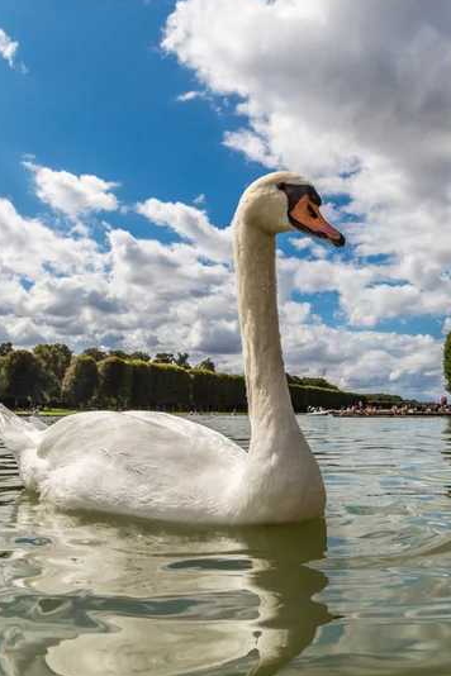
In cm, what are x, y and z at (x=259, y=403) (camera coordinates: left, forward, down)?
(-25, 501, 49)

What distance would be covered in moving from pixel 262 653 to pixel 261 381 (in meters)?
2.88

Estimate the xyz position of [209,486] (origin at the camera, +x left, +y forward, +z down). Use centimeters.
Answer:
(11, 471, 105)

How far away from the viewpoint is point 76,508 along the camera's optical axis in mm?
5466

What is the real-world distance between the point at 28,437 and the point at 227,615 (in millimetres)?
5055

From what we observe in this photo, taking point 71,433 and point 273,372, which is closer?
point 273,372

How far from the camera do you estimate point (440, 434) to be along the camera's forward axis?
20209 millimetres

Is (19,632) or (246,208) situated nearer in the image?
(19,632)

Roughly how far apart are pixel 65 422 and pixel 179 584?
3444 millimetres

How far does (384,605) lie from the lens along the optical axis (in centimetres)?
285

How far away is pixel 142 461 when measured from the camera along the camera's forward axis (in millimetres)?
5135

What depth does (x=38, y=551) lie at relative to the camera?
4.00 m

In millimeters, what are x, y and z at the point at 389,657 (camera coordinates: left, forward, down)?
(-567, 2301, 1107)

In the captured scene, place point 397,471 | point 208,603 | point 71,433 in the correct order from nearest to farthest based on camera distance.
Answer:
point 208,603 < point 71,433 < point 397,471

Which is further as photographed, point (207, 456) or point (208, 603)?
point (207, 456)

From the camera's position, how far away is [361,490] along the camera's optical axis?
6758mm

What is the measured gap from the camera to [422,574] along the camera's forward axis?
11.2 feet

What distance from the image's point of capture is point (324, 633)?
2523mm

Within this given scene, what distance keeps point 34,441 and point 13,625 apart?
465 cm

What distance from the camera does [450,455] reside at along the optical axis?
11608mm

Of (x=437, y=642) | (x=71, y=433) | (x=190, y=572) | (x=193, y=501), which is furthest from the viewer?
(x=71, y=433)

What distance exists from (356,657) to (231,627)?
51 centimetres

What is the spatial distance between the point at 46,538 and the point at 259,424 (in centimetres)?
166
